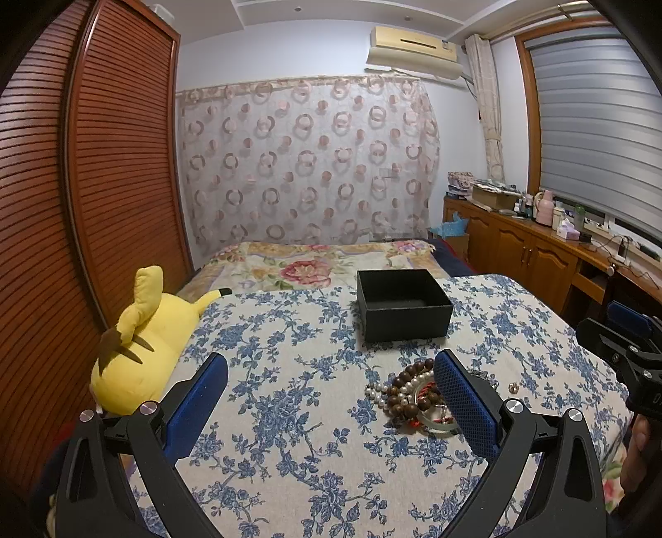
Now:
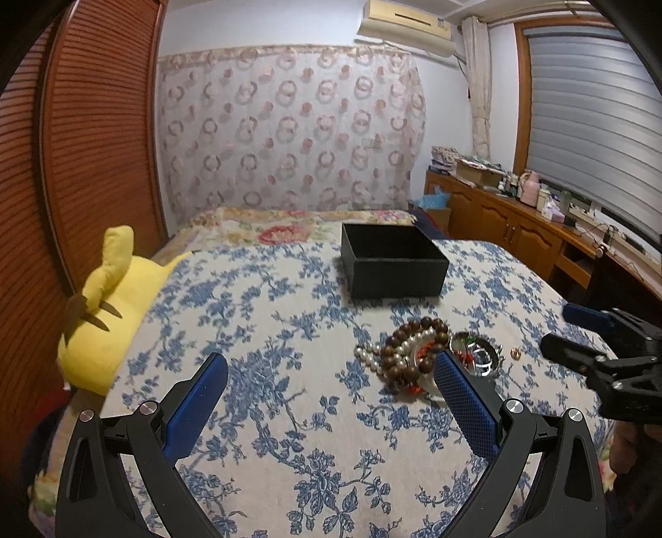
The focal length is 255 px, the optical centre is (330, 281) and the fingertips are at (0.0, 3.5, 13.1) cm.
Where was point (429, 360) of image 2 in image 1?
[427, 399]
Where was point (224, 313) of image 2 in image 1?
[252, 355]
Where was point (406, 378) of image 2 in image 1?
[406, 415]
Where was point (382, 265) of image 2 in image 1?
[390, 313]
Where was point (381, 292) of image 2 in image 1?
[391, 336]
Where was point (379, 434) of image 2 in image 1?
[381, 460]
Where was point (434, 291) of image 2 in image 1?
[440, 332]
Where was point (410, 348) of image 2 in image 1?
[413, 388]
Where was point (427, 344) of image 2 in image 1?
[429, 384]
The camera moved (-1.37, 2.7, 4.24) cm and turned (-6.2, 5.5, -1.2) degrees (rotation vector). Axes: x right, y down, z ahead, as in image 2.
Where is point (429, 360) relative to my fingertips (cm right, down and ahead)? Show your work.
Same point in image 1: (427, 399)
Lens distortion: too large to triangulate
Depth by eye ≈ 20.5 cm
Right of the camera ≈ 8.6 cm
Down from the camera ≈ 7.0 cm
Offset = (right, down, depth) - fingertips = (8.6, 7.0, 20.5) - (0.0, 3.5, 13.1) = (8.6, 3.5, 7.4) cm
Would closing now pinch that exact spot? no
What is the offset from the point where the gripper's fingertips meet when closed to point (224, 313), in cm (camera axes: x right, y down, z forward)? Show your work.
Same point in image 1: (252, 355)
Lens distortion: too large to triangulate
Depth by eye ≈ 29.2 cm
Right of the camera ≈ -13.1 cm
Down from the camera ≈ 3.9 cm
Offset = (right, down, depth) - fingertips = (-13.1, 3.9, 29.2) - (0.0, 3.5, 13.1) = (-13.1, 0.4, 16.1) cm
Would closing now pinch that exact spot? no
